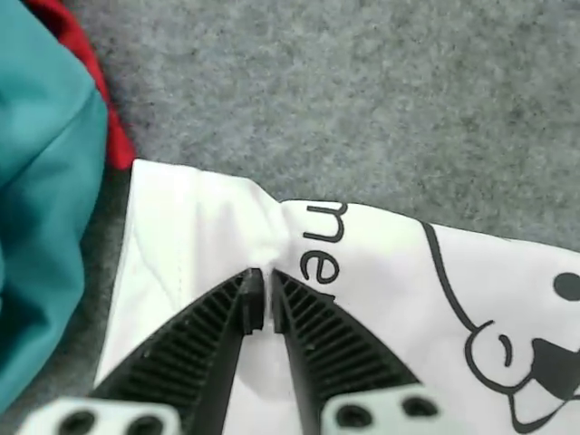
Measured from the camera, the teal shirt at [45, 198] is 11.5 centimeters away.
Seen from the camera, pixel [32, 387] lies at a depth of 13.5 centimeters.
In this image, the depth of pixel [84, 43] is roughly 11.9 centimeters.
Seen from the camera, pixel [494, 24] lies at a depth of 14.1 centimeters.
